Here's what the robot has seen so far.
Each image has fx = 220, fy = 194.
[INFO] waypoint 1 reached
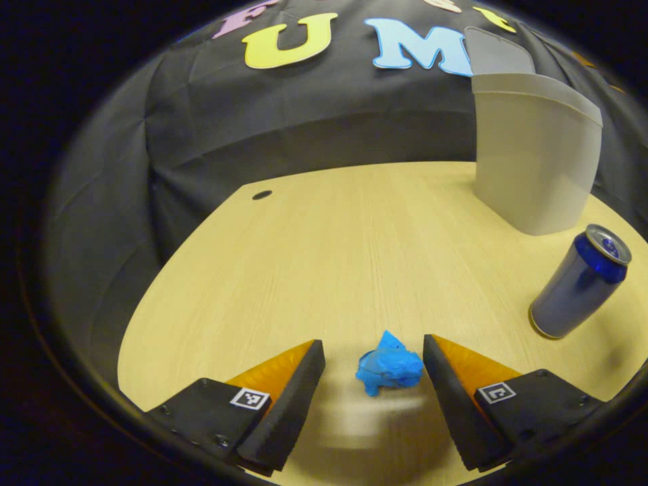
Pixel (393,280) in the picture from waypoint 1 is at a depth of 232 mm.
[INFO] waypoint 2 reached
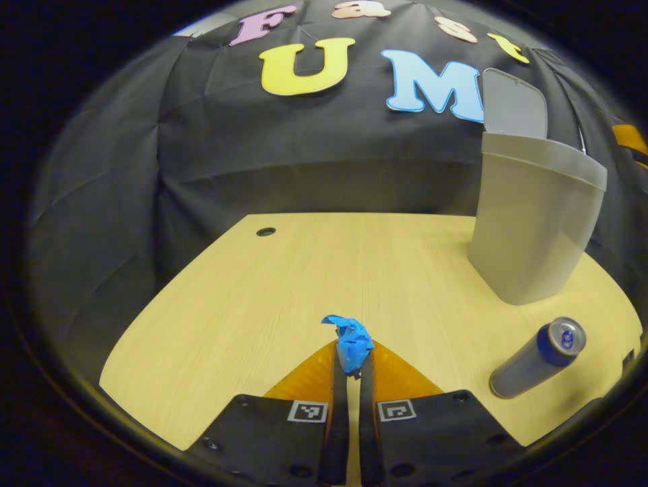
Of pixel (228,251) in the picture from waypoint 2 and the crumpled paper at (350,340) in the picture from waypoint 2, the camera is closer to the crumpled paper at (350,340) in the picture from waypoint 2.
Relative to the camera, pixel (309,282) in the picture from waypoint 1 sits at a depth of 256 mm.
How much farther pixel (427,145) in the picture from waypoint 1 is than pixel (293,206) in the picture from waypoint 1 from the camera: 134 mm.
